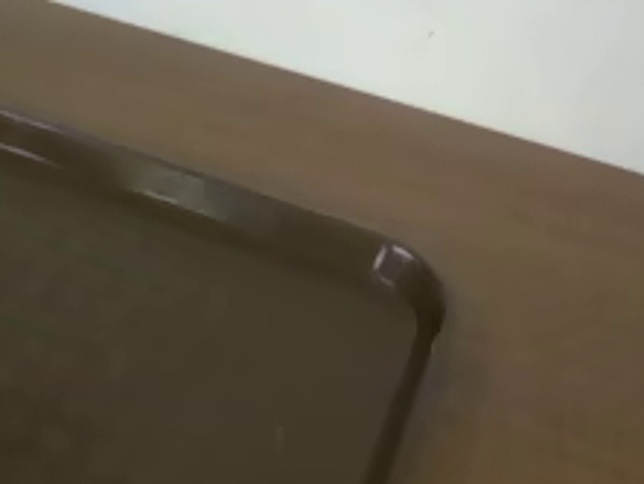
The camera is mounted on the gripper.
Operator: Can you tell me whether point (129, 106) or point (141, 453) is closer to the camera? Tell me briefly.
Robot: Point (141, 453) is closer to the camera.
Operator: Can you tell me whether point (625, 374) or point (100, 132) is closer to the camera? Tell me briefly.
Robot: Point (625, 374) is closer to the camera.
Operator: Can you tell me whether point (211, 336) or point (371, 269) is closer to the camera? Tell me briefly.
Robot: Point (211, 336) is closer to the camera.
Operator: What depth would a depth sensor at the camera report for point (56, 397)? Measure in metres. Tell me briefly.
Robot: Approximately 0.347 metres.
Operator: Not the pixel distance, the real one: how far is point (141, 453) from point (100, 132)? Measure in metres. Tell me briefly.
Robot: Roughly 0.240 metres.
